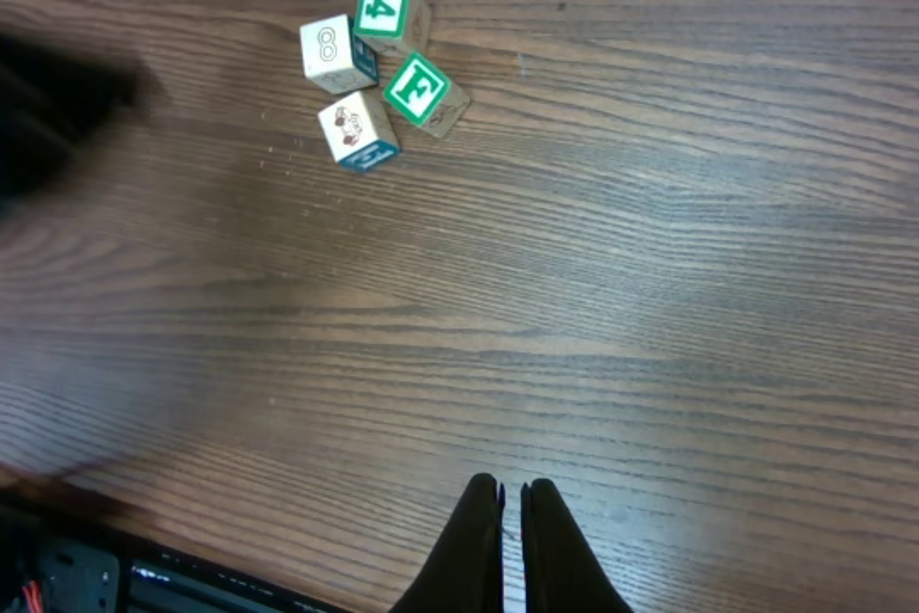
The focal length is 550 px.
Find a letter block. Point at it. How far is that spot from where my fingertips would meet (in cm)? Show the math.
Where the fingertips would meet: pixel (524, 506), depth ≈ 9.5 cm
Letter block: pixel (414, 89), depth ≈ 29.5 cm
Ahead = object depth - fingertip depth = 29.5 - 9.5 = 20.0 cm
Right of the fingertips ≈ -5.9 cm
Down from the fingertips ≈ -15.0 cm
Straight-line distance = √(ahead² + right² + down²) = √(20.0² + (-5.9)² + (-15.0)²) = 25.7 cm
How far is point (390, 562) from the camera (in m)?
0.345
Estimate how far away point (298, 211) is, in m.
0.350
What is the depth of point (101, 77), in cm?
21.6
